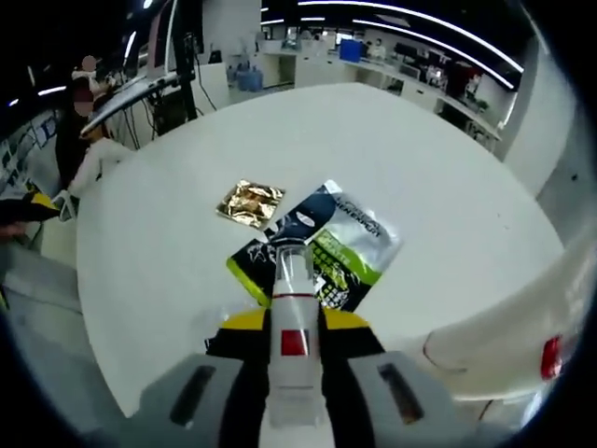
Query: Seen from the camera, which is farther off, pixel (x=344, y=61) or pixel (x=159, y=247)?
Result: Pixel (x=344, y=61)
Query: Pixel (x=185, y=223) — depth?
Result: About 20.0 cm
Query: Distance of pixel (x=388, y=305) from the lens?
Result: About 15.3 cm
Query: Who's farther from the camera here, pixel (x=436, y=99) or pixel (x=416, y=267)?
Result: Pixel (x=436, y=99)
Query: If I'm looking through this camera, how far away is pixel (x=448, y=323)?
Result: About 13.5 cm
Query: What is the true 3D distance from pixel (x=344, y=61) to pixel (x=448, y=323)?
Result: About 265.3 cm
